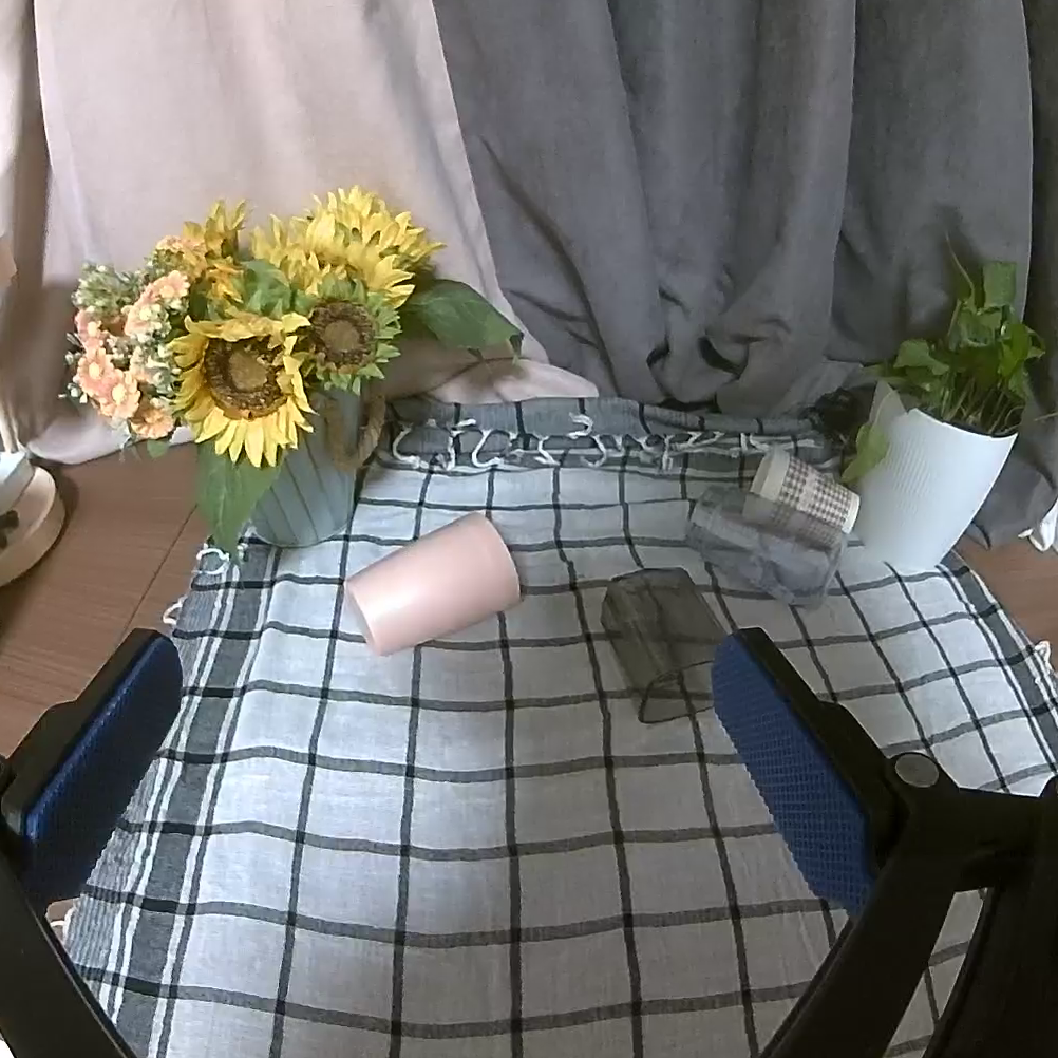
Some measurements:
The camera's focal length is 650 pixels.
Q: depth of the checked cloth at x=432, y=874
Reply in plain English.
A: Seen from the camera, the checked cloth at x=432, y=874 lies at a depth of 11.8 in.
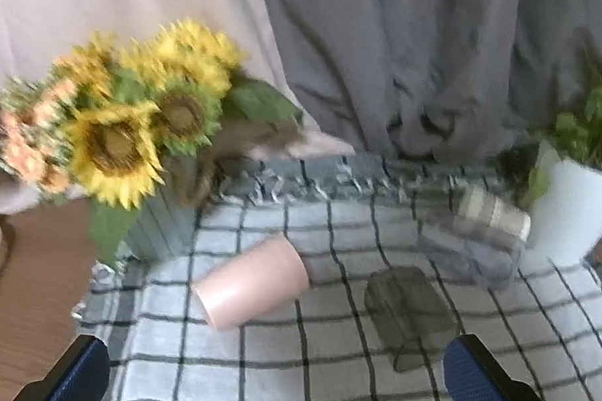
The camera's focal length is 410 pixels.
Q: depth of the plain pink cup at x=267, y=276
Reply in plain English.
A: Seen from the camera, the plain pink cup at x=267, y=276 lies at a depth of 15.5 in.
